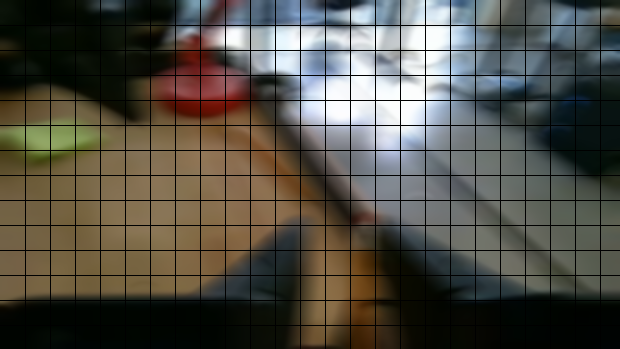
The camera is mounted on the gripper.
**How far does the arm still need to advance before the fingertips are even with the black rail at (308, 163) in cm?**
29.8 cm

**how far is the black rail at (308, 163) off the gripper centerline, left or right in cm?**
left: 2.2 cm

